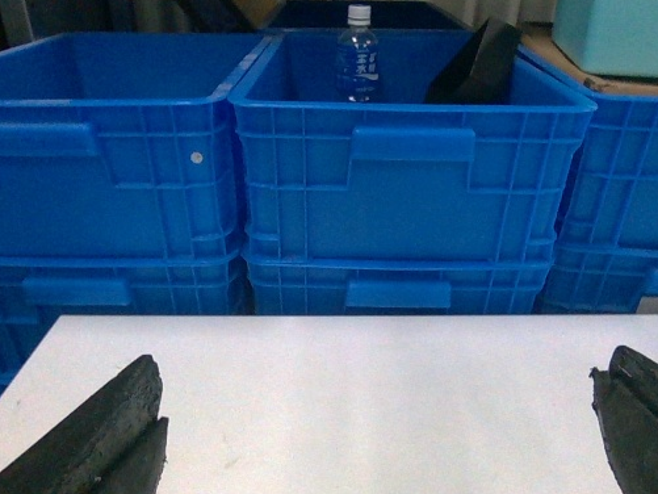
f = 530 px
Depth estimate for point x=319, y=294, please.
0.546 m
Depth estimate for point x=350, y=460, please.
0.385 m
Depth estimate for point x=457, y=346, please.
0.493 m
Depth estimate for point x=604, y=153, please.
0.507 m
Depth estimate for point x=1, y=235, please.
0.512 m
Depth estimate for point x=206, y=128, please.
0.457 m
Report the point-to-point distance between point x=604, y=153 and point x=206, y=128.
0.375 m
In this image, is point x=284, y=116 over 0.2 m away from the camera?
yes
